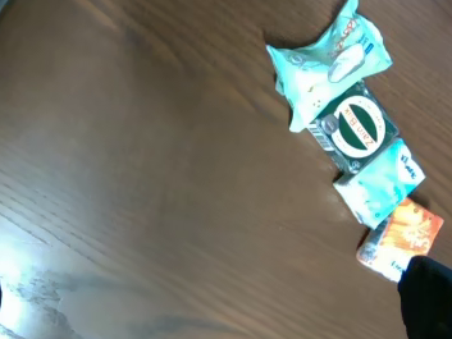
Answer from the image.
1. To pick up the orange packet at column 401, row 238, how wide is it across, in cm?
5.1 centimeters.
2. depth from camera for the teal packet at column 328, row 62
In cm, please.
35.8 centimeters.
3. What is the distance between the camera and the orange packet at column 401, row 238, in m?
0.379 meters.
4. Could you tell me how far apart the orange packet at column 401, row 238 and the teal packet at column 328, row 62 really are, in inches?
6.9 inches.
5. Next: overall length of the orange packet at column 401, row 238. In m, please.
0.074 meters.
